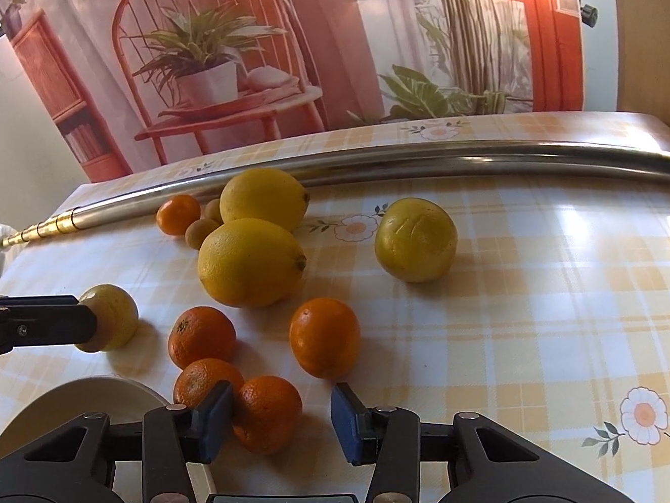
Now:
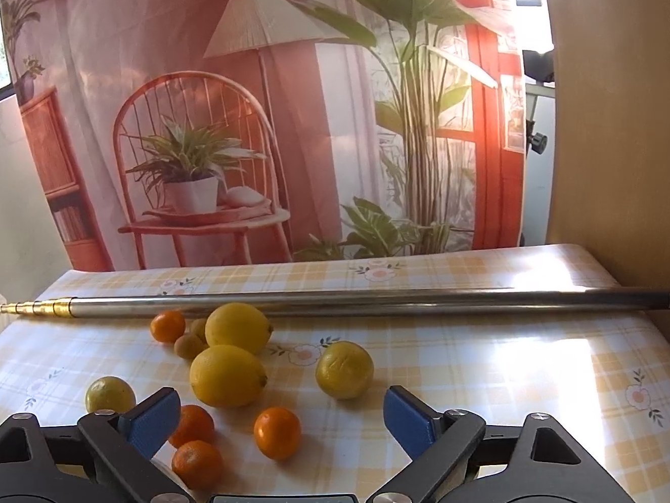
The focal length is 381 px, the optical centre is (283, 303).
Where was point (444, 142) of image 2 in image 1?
[489, 1]
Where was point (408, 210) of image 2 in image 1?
[456, 77]
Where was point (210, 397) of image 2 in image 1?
[226, 294]
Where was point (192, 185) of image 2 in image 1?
[207, 74]
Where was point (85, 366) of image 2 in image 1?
[86, 281]
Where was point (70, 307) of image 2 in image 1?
[73, 220]
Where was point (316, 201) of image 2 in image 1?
[350, 74]
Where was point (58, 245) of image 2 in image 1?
[76, 168]
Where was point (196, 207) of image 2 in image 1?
[216, 97]
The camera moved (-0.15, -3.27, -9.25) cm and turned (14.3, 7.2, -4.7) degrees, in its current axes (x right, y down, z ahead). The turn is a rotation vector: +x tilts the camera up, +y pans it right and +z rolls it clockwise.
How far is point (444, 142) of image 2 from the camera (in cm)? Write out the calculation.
Same point in image 1: (489, 1)
Lens distortion: too large to triangulate
Depth by eye ≈ 61.7 cm
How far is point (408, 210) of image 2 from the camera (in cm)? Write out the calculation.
Same point in image 1: (456, 77)
Lens distortion: too large to triangulate
Depth by eye ≈ 72.0 cm
